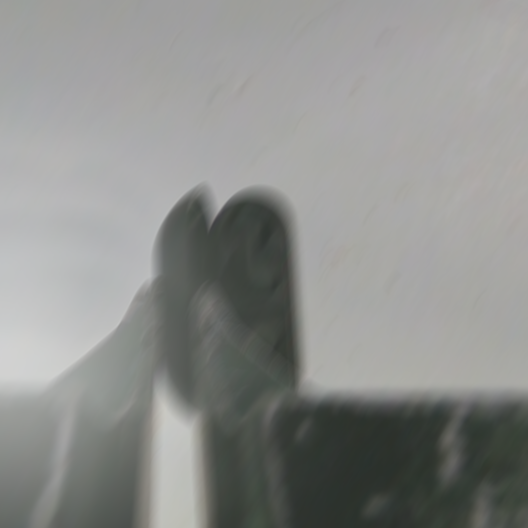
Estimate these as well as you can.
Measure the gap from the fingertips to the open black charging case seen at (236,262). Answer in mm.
20 millimetres.

